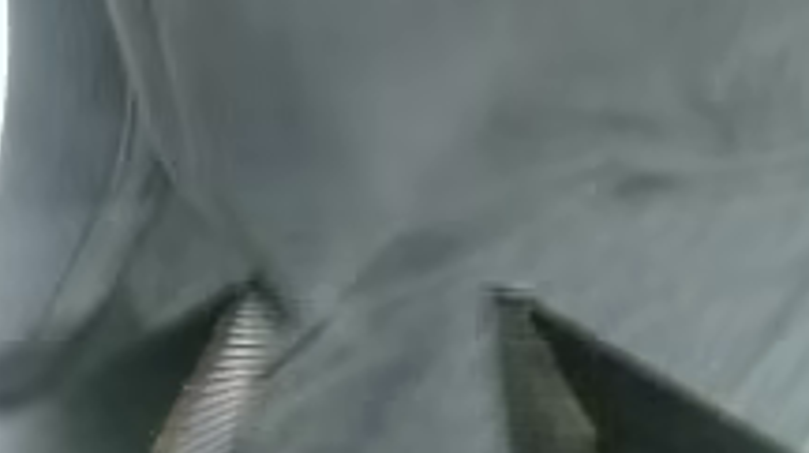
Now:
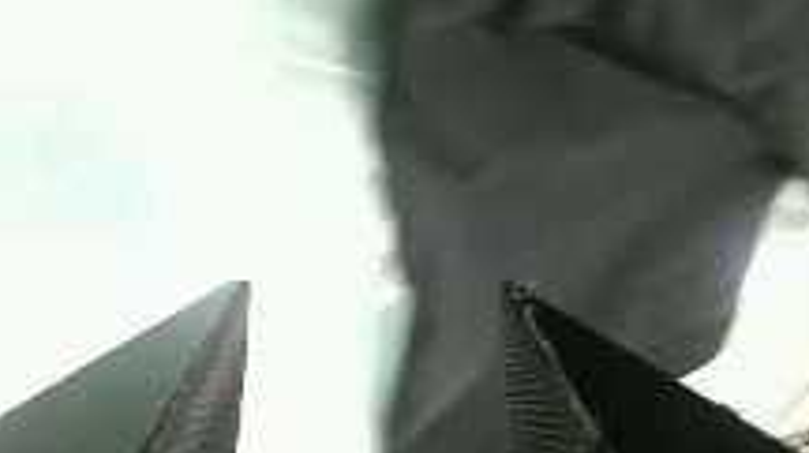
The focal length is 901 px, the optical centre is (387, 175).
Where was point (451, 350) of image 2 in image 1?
out of view
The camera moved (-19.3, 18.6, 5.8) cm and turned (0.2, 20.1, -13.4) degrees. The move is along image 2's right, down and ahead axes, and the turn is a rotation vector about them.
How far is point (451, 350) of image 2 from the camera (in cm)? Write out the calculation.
In image 1: out of view, so can't triangulate
Depth by eye ≈ 27.2 cm
